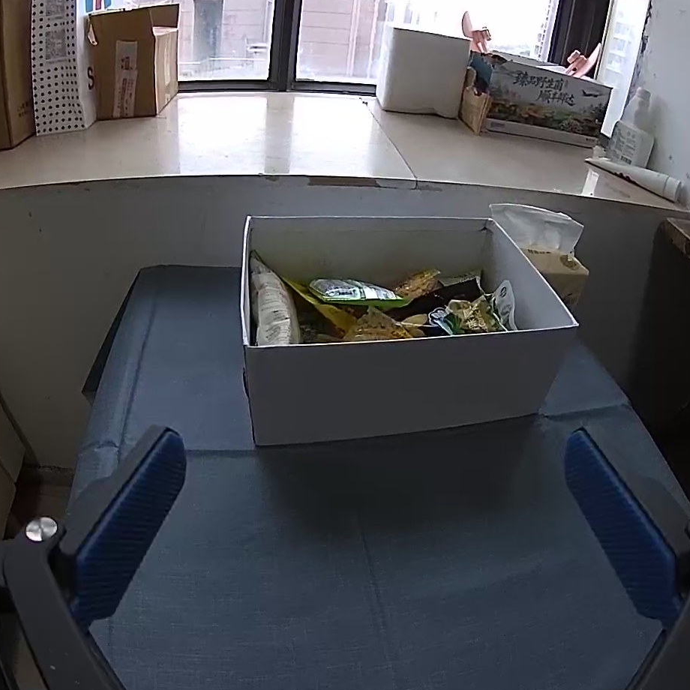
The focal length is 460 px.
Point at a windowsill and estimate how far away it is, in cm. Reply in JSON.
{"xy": [321, 140], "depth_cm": 69.2}
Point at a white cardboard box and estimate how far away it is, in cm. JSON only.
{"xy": [309, 394], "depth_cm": 35.6}
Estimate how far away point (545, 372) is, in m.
0.41
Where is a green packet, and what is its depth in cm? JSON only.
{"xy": [330, 289], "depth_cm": 43.9}
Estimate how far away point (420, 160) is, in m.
0.66
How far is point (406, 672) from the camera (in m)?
0.24
